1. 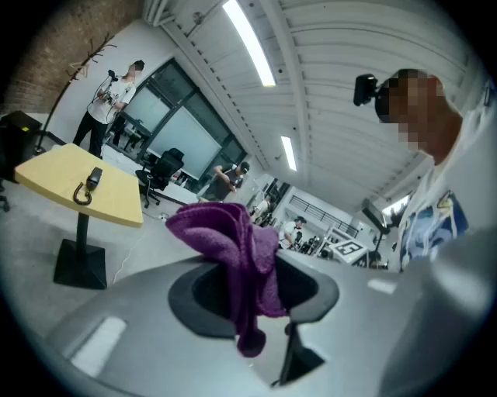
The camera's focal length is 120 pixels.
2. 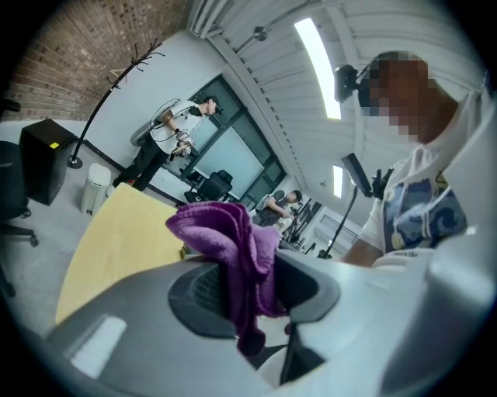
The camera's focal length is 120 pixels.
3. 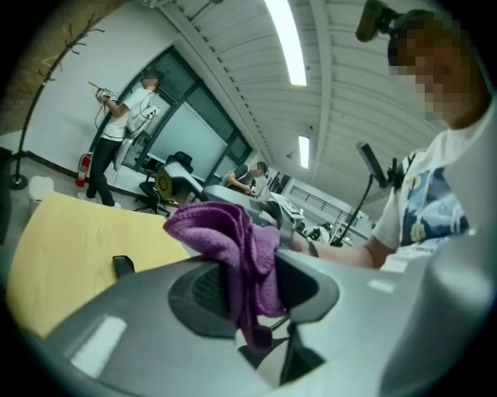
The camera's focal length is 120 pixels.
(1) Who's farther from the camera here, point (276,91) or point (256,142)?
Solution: point (256,142)
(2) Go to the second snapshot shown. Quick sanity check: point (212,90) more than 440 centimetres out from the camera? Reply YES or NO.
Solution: NO
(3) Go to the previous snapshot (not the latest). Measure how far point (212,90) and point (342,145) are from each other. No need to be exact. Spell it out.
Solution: two hundred sixty-two centimetres
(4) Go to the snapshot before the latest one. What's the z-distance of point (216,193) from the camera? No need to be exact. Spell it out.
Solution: two hundred eight centimetres
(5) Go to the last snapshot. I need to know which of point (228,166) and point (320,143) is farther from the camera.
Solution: point (228,166)
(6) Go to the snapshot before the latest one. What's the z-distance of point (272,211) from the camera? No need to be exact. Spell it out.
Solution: one hundred sixty-seven centimetres
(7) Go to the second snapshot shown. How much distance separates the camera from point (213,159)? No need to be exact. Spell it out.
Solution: two hundred forty-three centimetres
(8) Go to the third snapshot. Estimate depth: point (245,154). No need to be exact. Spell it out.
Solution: three hundred fifty-six centimetres
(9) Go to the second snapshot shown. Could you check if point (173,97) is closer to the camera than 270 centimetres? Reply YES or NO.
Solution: YES
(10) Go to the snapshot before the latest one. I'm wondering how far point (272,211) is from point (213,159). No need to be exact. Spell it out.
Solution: one hundred sixty-eight centimetres
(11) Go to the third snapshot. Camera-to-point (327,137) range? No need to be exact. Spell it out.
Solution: one hundred eighty-one centimetres
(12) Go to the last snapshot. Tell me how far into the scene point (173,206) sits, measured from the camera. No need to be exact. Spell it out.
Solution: two hundred seventeen centimetres
